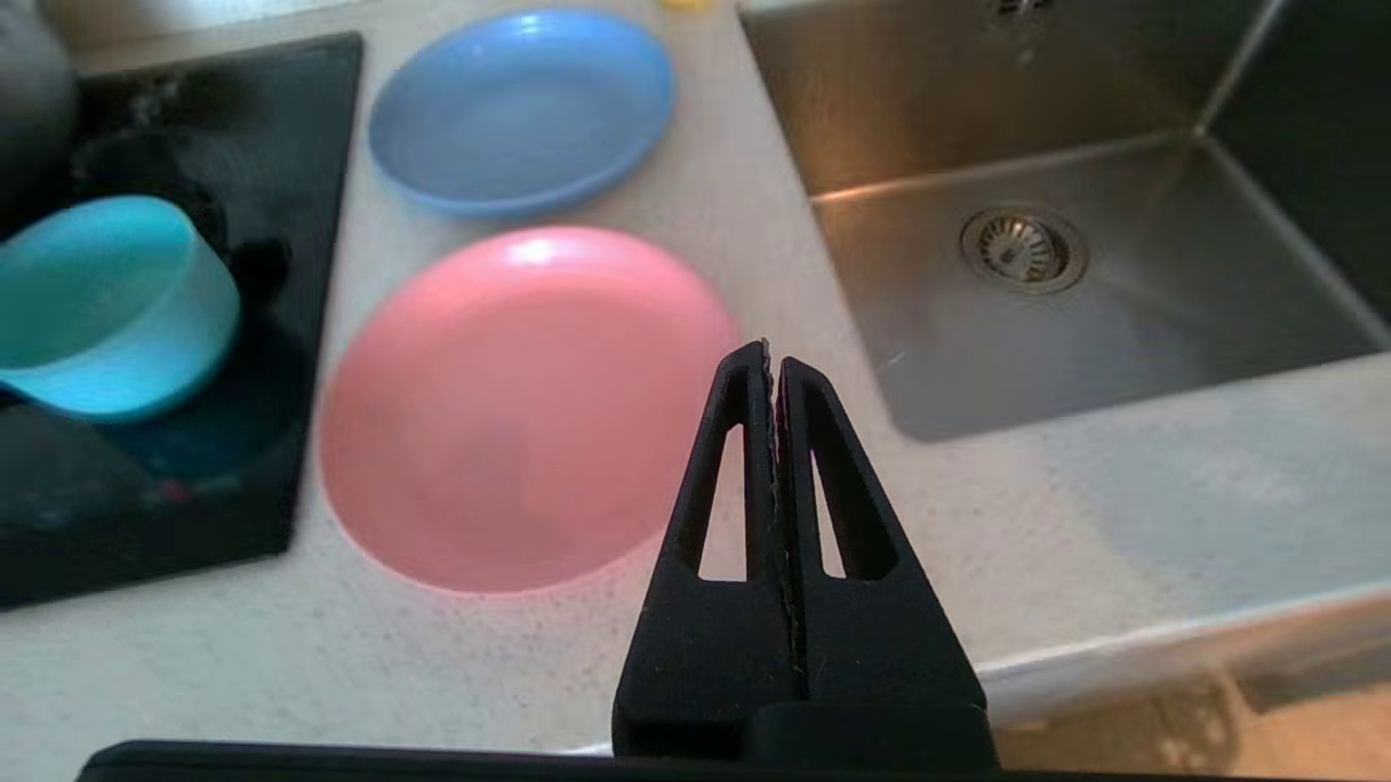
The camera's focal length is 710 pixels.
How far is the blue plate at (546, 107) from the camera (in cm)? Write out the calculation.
Physical size: about 18.9 cm
Edges: (371, 150), (673, 77)
Apparent size = sqrt((673 - 371)^2 + (150 - 77)^2) = 311 px
Distance from the camera = focal length * physical size / apparent size = 710 * 18.9 / 311 = 43.1 cm
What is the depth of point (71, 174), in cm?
47.1
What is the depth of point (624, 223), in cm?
41.0
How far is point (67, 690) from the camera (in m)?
0.283
